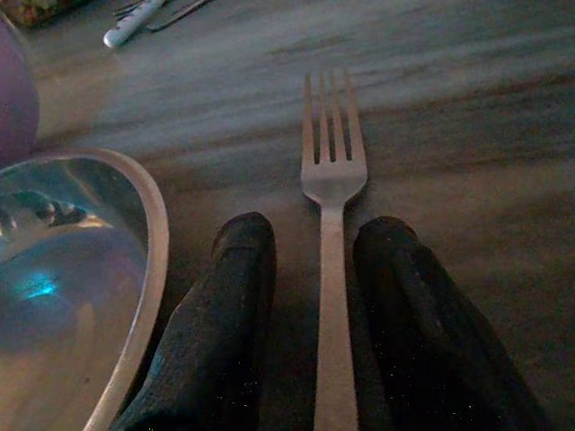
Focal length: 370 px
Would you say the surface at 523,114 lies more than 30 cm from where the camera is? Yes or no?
No
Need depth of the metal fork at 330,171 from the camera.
Approximately 13 cm
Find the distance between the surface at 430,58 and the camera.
Approximately 16 cm
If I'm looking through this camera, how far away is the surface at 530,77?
Approximately 13 cm
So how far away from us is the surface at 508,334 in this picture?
Approximately 8 cm
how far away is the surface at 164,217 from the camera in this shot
Approximately 9 cm
